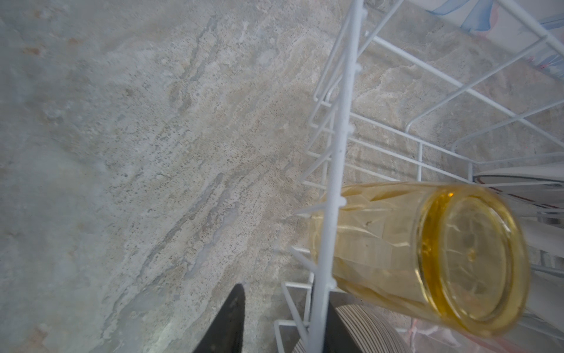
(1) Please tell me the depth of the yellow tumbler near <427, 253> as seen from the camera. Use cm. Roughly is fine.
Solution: 8
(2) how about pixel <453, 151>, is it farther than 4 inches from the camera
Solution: Yes
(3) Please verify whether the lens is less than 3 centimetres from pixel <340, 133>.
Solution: No
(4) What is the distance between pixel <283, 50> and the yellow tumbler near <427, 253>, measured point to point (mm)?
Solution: 207
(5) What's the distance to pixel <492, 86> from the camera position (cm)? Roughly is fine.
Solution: 32
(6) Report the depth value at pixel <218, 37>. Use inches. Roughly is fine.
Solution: 7
